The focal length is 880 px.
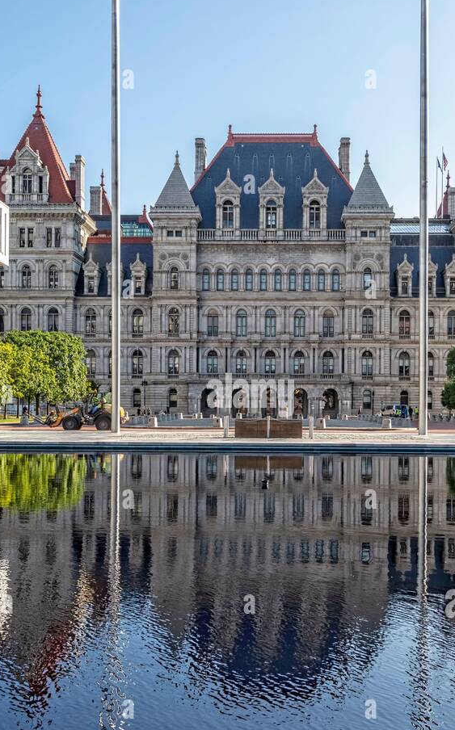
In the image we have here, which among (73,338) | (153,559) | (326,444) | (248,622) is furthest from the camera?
(73,338)

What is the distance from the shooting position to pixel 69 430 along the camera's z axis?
147 ft

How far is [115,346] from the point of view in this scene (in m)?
37.9

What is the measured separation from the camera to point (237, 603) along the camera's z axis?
30.0 feet

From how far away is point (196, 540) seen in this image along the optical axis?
13.0 meters

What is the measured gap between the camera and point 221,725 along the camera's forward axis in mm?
5768

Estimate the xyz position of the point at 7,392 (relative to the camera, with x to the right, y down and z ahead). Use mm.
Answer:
(-12720, 1647, 51563)

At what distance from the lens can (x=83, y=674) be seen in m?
6.84

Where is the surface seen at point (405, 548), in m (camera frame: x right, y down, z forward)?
(2.55, 2.64, 12.48)

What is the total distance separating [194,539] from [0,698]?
22.4 feet

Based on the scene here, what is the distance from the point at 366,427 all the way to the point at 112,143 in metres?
27.3

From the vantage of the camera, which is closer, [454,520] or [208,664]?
[208,664]

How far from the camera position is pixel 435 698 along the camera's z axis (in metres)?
6.34

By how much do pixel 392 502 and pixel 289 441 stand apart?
18714 millimetres

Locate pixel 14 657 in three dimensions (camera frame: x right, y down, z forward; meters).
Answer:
(-1.79, 2.47, 7.34)

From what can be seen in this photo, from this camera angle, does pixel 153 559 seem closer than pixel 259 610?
No

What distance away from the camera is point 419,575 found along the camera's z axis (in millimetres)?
10680

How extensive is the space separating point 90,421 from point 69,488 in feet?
106

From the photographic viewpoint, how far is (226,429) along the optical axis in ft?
139

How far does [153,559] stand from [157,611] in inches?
107

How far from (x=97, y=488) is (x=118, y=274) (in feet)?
65.0

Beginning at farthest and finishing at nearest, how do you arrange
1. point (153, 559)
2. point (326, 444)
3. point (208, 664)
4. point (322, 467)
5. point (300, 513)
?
point (326, 444) → point (322, 467) → point (300, 513) → point (153, 559) → point (208, 664)

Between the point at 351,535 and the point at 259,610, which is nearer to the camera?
the point at 259,610
